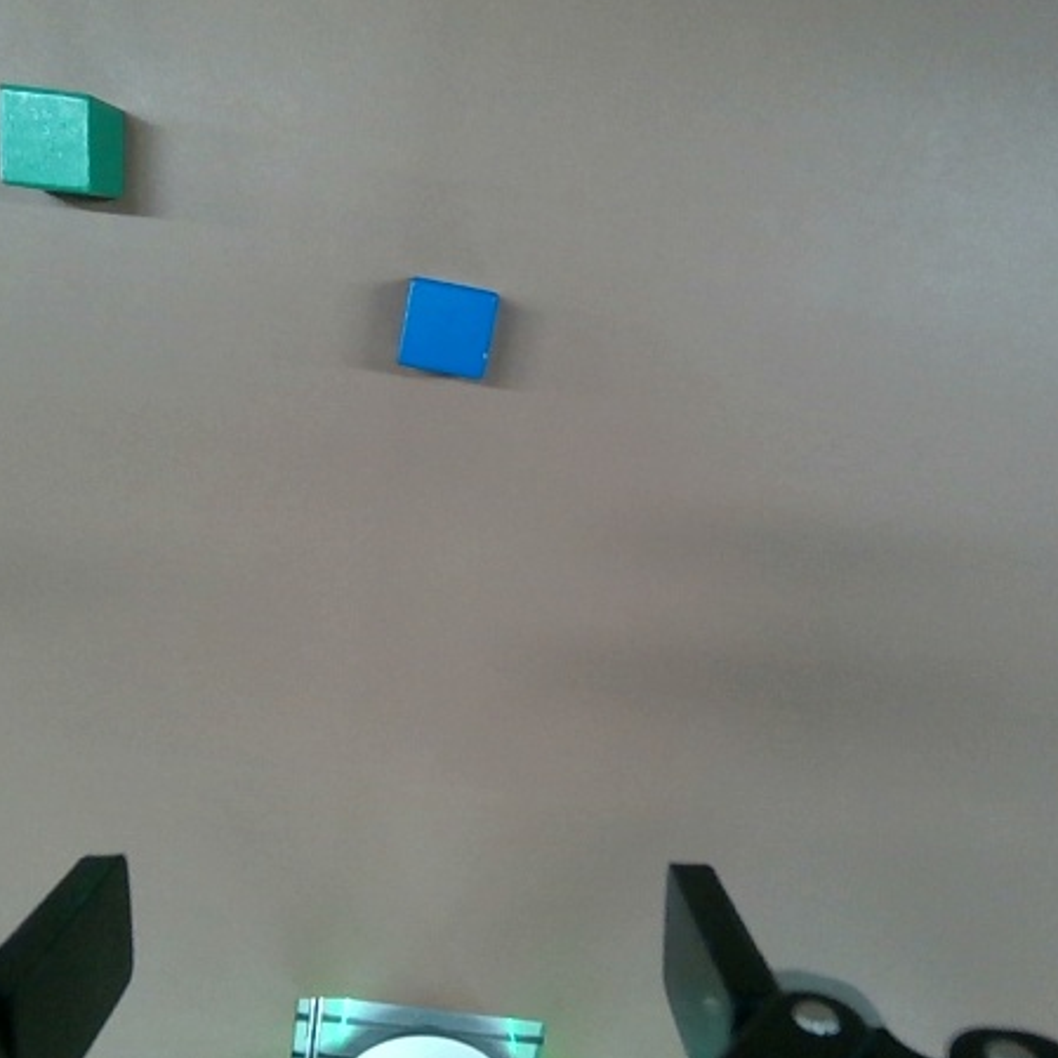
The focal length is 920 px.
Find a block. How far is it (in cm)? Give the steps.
Pixel: (62, 140)
Edge pixels: (61, 90), (61, 192)
Apparent size = 192 - 90 = 102 px
Physical size ~ 5.1 cm
Depth = focal length * physical size / apparent size = 920 * 5.1 / 102 = 46.0 cm
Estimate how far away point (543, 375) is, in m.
0.57
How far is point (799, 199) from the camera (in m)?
0.54
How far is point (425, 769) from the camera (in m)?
0.66
